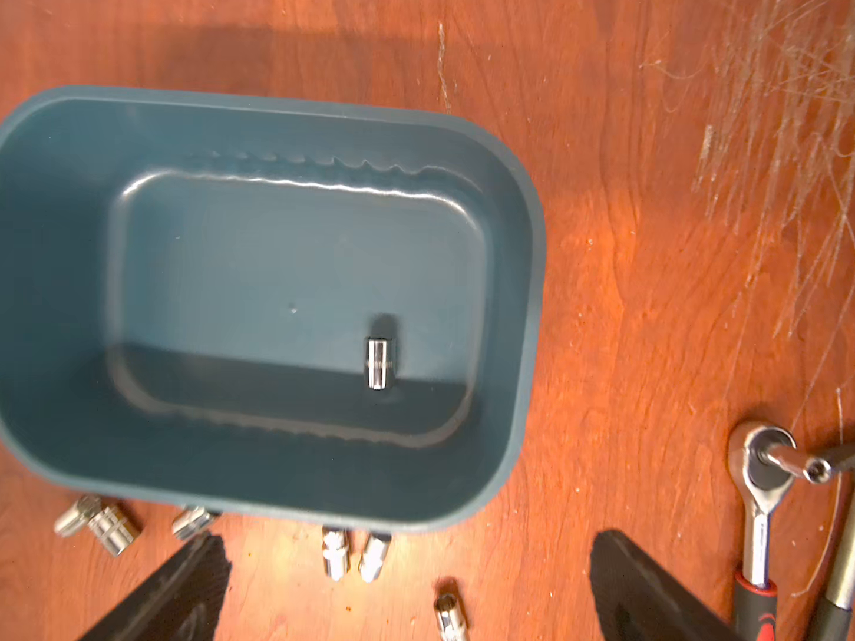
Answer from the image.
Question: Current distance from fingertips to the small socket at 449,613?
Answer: About 170 millimeters.

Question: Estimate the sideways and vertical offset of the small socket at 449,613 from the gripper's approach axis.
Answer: 20 millimeters to the right, 151 millimeters down.

